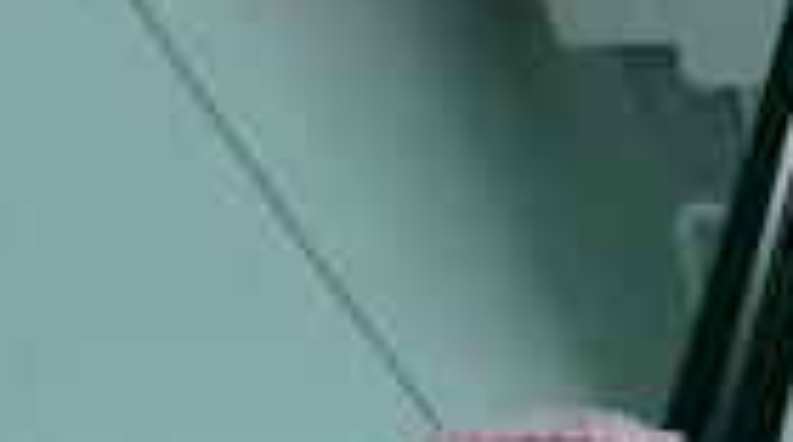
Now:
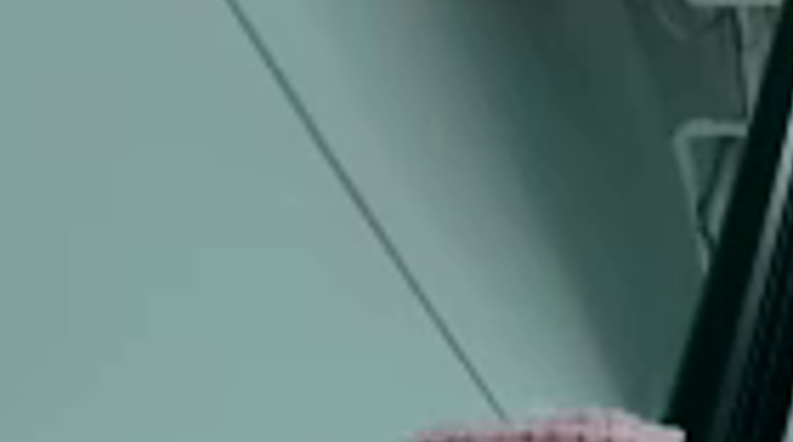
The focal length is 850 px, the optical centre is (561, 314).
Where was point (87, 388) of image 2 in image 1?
out of view
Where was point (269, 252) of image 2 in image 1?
[246, 357]
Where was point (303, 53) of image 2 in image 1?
[282, 149]
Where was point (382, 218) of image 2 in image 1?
[368, 313]
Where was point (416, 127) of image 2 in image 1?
[405, 217]
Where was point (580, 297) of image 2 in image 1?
[581, 377]
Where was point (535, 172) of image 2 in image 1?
[532, 254]
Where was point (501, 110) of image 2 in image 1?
[496, 193]
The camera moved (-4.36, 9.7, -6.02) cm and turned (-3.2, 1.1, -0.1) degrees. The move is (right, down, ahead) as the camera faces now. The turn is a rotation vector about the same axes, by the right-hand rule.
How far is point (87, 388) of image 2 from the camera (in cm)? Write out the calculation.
In image 1: out of view, so can't triangulate
Depth ≈ 106.0 cm
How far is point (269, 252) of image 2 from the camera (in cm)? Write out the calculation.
In image 1: (246, 357)
Lens distortion: too large to triangulate
Depth ≈ 135.4 cm
